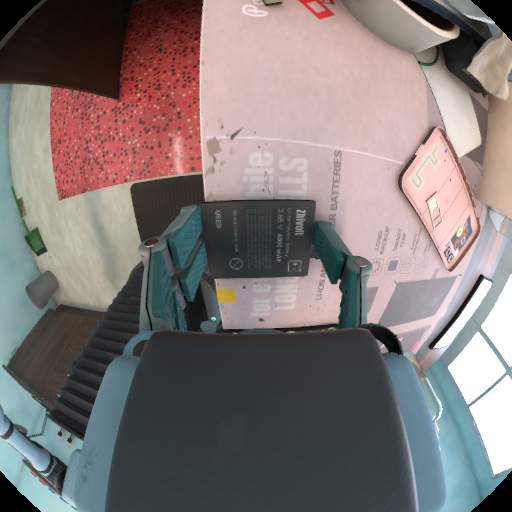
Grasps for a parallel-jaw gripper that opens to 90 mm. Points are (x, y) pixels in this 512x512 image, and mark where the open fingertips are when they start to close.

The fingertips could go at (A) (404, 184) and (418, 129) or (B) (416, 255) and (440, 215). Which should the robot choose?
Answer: B

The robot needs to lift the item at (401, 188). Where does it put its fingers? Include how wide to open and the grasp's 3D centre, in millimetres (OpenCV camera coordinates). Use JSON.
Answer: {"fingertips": [[450, 181], [461, 143]], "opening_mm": 44, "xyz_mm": [189, -88, 106]}

